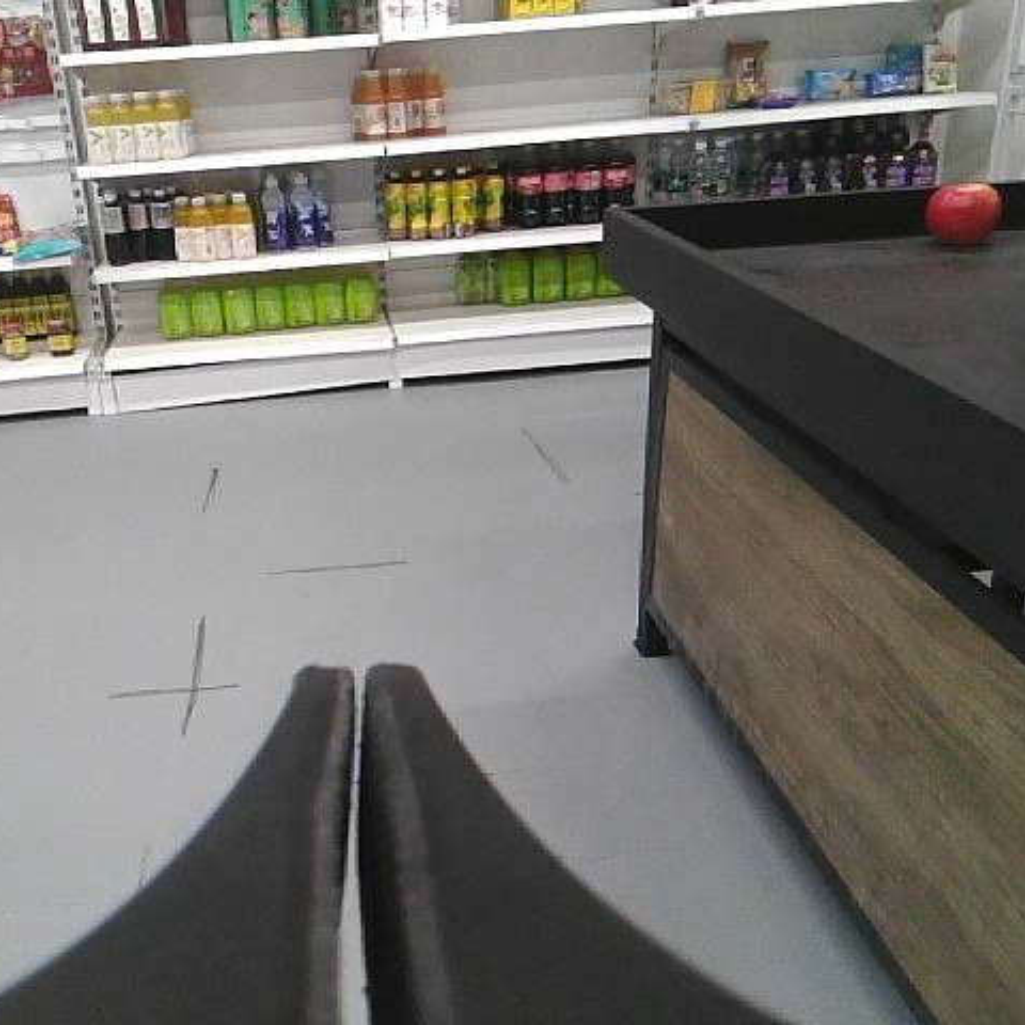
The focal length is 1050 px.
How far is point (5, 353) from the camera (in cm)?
327.9
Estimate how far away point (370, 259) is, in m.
3.187
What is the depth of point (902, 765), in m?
1.016
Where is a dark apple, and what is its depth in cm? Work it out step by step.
Position in the image: (962, 212)
Endpoints: (963, 184), (963, 244)
Span in pixels = 244 − 184 = 60 px
Actual span ≈ 8.7 cm
Depth = focal length × actual span / span in pixels = 1050 × 8.7 / 60 = 152.2 cm
